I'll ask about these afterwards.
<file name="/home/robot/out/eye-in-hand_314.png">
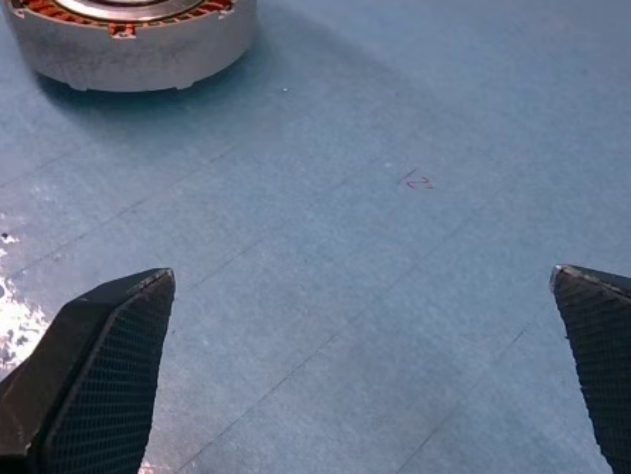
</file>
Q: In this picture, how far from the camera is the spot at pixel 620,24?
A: roughly 0.297 m
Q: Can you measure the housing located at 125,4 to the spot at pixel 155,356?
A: roughly 0.157 m
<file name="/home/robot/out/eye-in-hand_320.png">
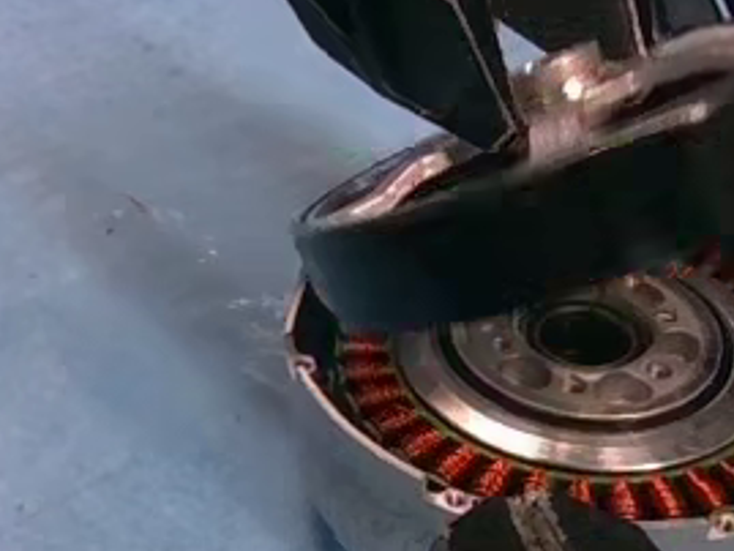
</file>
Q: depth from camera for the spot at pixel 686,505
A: roughly 0.143 m
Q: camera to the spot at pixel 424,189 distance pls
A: roughly 0.124 m
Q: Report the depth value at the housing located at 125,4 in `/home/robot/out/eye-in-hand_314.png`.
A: roughly 0.201 m
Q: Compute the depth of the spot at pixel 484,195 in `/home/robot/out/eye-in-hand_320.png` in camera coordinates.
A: roughly 0.112 m
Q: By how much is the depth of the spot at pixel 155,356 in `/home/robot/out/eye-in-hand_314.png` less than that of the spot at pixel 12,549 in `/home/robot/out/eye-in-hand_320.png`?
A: 0.081 m
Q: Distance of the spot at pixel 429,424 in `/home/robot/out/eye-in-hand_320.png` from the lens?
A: roughly 0.155 m
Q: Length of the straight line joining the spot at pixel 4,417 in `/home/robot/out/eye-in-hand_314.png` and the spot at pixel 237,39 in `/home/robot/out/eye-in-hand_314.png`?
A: roughly 0.181 m
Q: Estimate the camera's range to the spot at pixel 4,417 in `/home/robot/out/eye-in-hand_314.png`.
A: roughly 0.060 m
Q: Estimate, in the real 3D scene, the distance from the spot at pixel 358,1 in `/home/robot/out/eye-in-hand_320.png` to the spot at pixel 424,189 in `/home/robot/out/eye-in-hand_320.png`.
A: roughly 0.027 m
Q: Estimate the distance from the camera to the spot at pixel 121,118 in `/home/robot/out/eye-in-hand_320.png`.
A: roughly 0.294 m
